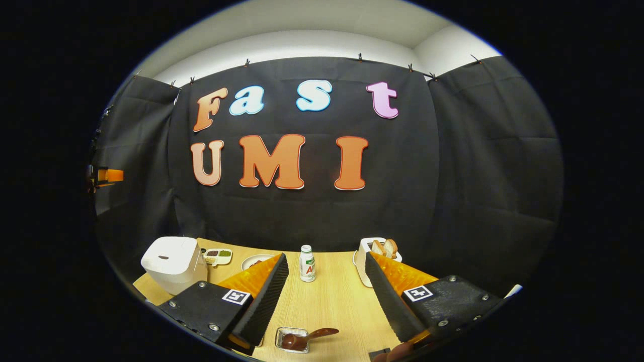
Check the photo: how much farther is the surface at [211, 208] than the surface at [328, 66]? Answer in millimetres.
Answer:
135 millimeters
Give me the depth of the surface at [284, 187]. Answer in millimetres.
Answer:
806 millimeters
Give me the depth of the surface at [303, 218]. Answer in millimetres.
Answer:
832 millimeters
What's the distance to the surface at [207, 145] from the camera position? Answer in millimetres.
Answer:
772 millimeters
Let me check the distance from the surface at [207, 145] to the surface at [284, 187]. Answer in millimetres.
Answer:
591 millimeters
